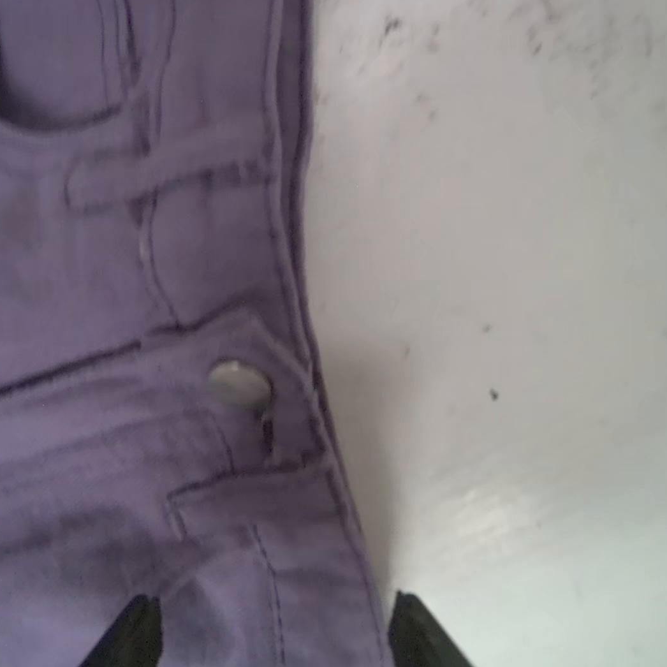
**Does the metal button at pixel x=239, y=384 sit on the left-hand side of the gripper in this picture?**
yes

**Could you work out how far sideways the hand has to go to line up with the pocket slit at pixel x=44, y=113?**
left: 6.8 centimetres

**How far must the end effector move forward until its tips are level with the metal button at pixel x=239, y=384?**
4.9 centimetres

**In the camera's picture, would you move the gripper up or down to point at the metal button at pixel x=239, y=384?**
up

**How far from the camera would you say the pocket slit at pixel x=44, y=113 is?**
12.5 centimetres

